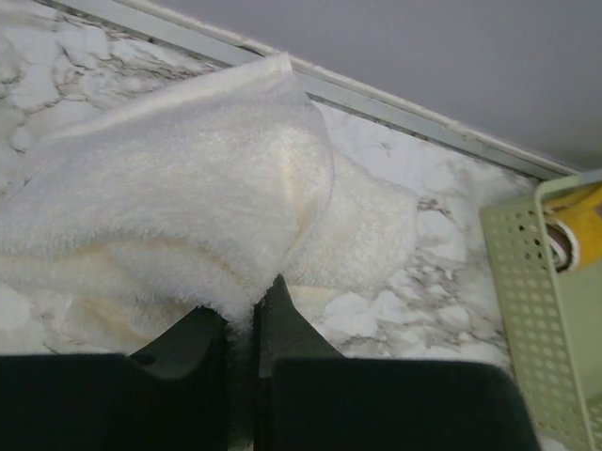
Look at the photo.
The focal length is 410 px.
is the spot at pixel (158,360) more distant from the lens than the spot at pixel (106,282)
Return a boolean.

False

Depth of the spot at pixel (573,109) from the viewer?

44.1 centimetres

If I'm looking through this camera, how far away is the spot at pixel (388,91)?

46.5 centimetres

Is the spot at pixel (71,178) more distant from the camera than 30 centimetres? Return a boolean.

False

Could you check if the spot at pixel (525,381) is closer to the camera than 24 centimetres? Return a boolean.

False

